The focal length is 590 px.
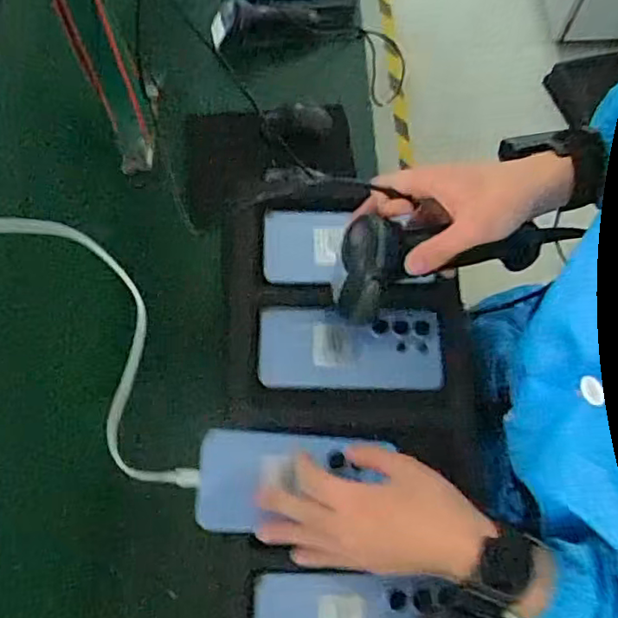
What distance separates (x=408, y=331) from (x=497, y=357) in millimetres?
98

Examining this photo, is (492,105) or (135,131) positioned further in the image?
(492,105)

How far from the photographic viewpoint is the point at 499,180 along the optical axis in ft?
1.458

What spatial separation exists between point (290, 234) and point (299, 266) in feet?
0.111

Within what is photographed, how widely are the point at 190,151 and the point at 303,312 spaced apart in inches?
17.69

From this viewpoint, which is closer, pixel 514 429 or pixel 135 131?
pixel 514 429

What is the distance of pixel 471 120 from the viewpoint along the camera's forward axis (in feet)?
5.465

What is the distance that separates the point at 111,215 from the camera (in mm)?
841

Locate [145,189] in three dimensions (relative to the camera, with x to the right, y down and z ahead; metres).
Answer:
(-0.243, -0.177, 0.882)

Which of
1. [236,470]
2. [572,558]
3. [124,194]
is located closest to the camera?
[572,558]

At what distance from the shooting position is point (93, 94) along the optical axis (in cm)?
80.8

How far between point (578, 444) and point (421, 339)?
0.194 meters

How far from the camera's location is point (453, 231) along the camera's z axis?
1.490 feet

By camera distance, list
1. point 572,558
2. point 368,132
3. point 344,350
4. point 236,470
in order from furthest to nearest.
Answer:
point 368,132
point 344,350
point 236,470
point 572,558

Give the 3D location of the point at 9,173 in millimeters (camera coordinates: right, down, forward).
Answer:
(-383, -174, 759)

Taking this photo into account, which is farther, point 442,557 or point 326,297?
point 326,297

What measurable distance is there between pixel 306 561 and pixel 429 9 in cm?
171.1

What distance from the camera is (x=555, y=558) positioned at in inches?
15.48

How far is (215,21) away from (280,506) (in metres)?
0.764

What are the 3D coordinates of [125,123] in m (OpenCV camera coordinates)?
(-0.266, -0.268, 0.855)

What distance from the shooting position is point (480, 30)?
1655mm

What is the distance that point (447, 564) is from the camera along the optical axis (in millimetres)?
402

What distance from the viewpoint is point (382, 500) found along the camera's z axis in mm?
418
